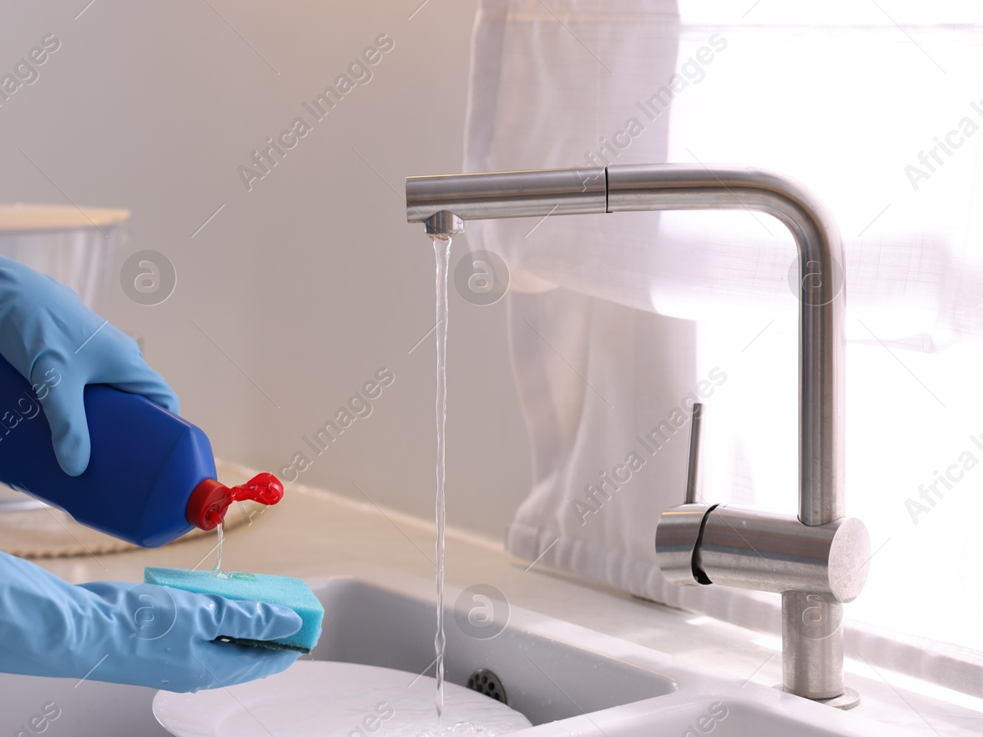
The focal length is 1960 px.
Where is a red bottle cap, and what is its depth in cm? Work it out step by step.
Pixel: (225, 496)
Edge pixels: (186, 512), (281, 482)
Apparent size = √((281 − 186)² + (512 − 482)²) = 100 px
True size ≈ 5.7 cm
Distance from the camera = focal length × true size / apparent size = 1960 × 5.7 / 100 = 111.7 cm
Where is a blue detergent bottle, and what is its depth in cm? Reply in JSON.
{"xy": [121, 463], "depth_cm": 113.5}
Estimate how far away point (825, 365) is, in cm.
117.5
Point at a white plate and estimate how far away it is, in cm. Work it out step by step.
Pixel: (329, 717)
Edge pixels: (158, 720), (521, 714)
Apparent size = √((521 − 158)² + (720 − 714)²) = 363 px
True size ≈ 23.8 cm
Distance from the camera = focal length × true size / apparent size = 1960 × 23.8 / 363 = 128.5 cm
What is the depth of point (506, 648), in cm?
138.2
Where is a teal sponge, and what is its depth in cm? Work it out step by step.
Pixel: (252, 592)
Edge pixels: (145, 567), (321, 620)
Apparent size = √((321 − 145)² + (620 − 567)²) = 184 px
True size ≈ 10.7 cm
Distance from the camera = focal length × true size / apparent size = 1960 × 10.7 / 184 = 114.0 cm
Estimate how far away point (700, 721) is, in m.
1.21
